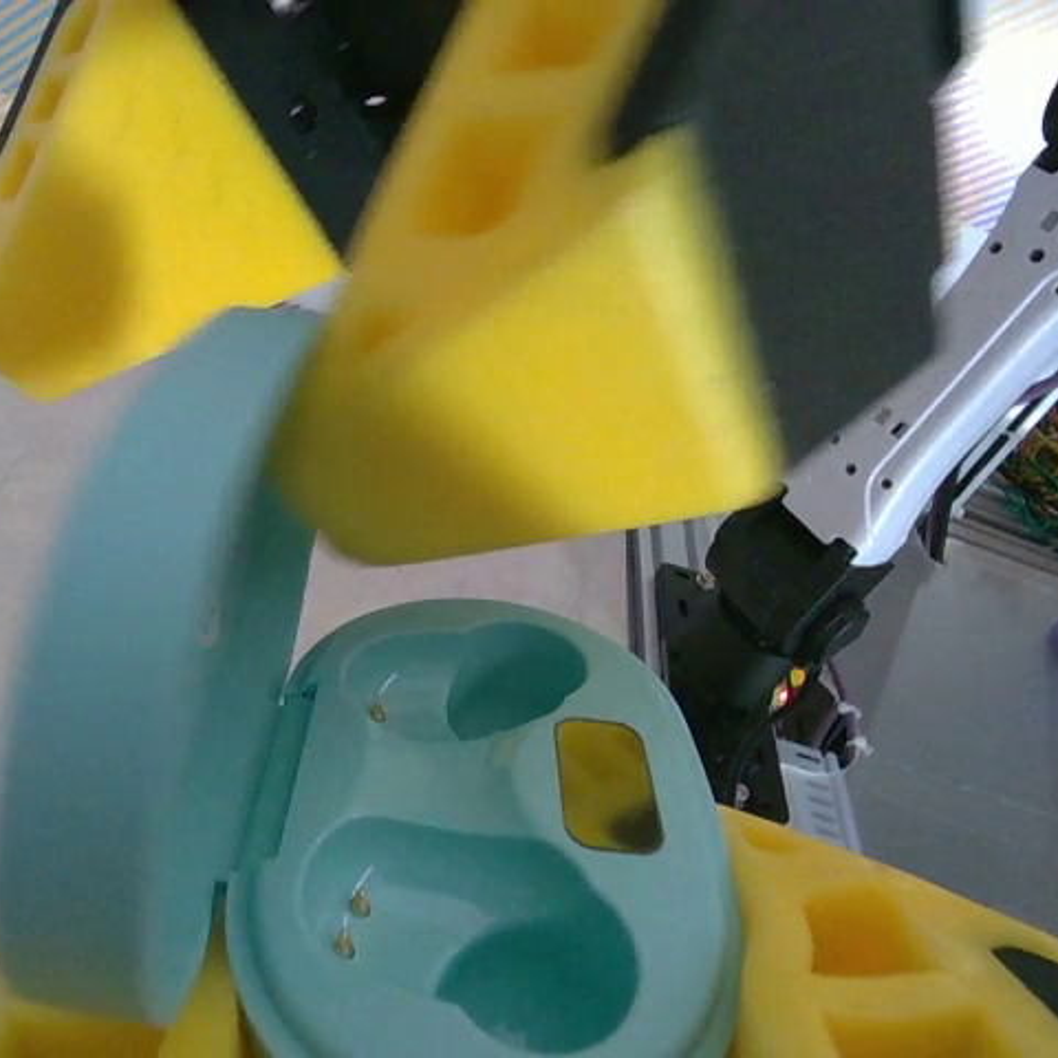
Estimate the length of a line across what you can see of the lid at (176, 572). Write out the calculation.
True size ≈ 5.0 cm
Edge pixels: (69, 1005), (242, 312)
Size in pixels = √((242 − 69)² + (1005 − 312)²) = 714 px
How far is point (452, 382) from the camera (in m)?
0.061
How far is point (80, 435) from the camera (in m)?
0.538
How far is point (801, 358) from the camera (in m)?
0.068
